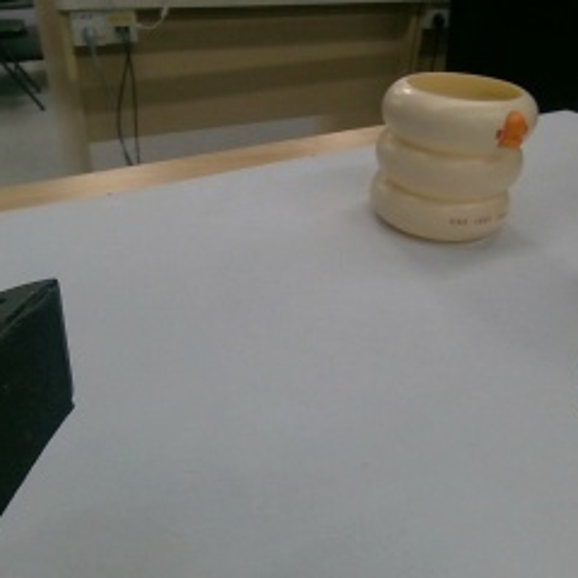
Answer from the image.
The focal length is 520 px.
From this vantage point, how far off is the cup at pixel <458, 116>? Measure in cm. 33 cm.
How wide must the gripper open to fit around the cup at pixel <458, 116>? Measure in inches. 4 in.
